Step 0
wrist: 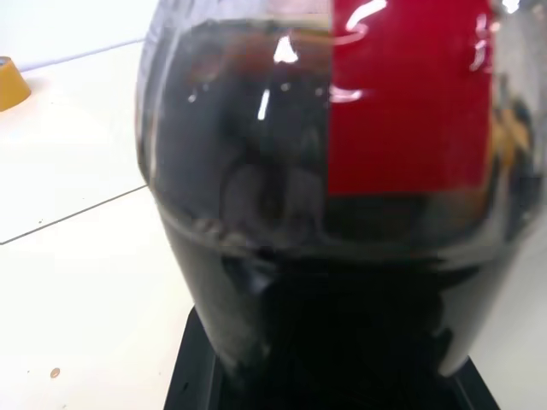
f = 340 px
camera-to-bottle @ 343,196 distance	0.105 m
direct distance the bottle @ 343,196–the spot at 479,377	0.057 m
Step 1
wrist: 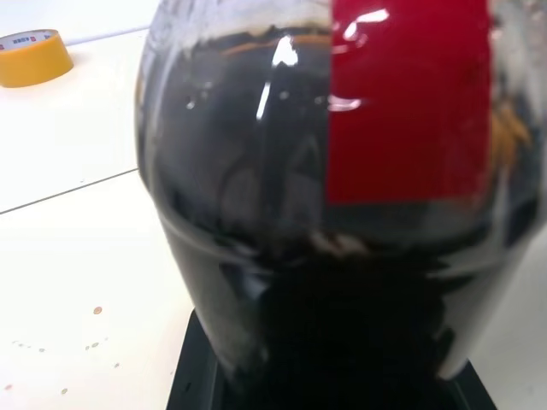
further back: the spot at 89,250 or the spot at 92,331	the spot at 89,250
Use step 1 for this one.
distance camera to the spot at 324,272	0.091 m
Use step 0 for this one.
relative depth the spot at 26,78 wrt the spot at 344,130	0.365 m
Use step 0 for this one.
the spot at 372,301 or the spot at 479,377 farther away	the spot at 372,301
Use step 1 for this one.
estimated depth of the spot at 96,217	0.215 m
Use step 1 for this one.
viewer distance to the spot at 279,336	0.085 m
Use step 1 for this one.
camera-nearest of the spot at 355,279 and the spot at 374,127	the spot at 355,279
